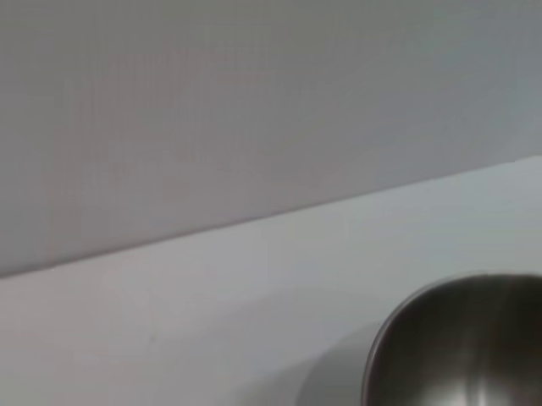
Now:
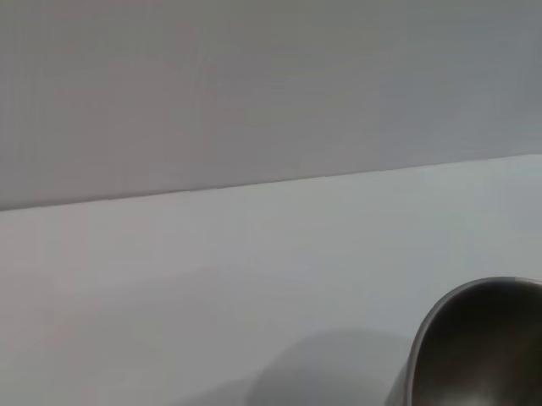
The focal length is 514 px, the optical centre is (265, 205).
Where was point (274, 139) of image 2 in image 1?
[335, 158]
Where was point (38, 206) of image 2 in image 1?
[132, 247]
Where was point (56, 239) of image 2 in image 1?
[150, 275]
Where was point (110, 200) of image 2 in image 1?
[192, 234]
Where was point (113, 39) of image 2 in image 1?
[178, 94]
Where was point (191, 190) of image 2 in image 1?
[264, 217]
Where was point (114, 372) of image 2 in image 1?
[213, 389]
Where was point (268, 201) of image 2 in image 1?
[337, 218]
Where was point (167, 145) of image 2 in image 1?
[236, 179]
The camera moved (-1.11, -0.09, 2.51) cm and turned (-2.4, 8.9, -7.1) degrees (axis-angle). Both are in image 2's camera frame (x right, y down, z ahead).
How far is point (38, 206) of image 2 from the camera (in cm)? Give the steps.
In image 1: (132, 247)
Lens distortion: small
With the camera's turn undone = (132, 247) rotated by (2.4, -8.9, 7.1) degrees = (40, 204)
Disparity in x = 40 − 38 = 2 px, too small to triangulate
Depth by eye ≈ 37.1 cm
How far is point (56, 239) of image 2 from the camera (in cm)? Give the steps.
In image 1: (150, 275)
Lens distortion: small
With the camera's turn undone = (150, 275) rotated by (2.4, -8.9, 7.1) degrees = (56, 236)
Disparity in y = 236 − 239 = -3 px, too small to triangulate
Depth by eye ≈ 35.8 cm
